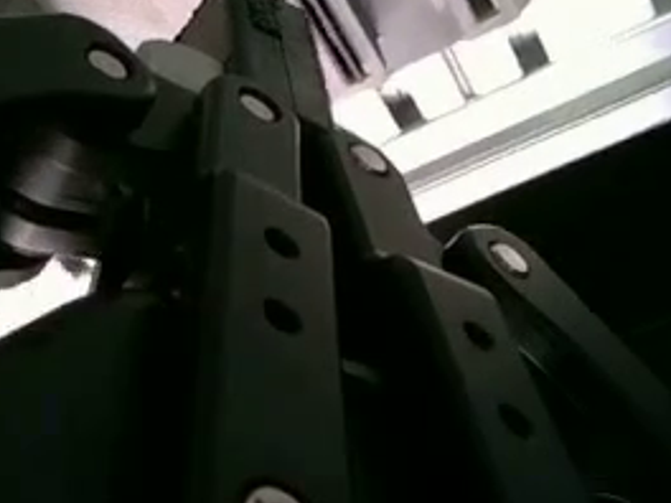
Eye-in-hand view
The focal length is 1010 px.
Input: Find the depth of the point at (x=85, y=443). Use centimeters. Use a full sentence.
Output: The camera sees the point at (x=85, y=443) at a depth of 7.5 centimeters.
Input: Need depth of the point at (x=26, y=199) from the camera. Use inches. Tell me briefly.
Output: The depth of the point at (x=26, y=199) is 4.3 inches.
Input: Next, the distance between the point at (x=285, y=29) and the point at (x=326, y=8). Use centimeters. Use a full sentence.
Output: The estimated distance from the point at (x=326, y=8) to the point at (x=285, y=29) is 9.6 centimeters.
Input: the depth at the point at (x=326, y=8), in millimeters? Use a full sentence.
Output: Seen from the camera, the point at (x=326, y=8) lies at a depth of 246 millimeters.
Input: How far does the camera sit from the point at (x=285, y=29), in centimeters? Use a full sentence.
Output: From the lens, the point at (x=285, y=29) is about 15.4 centimeters away.
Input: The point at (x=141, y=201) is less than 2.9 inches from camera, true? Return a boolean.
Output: False
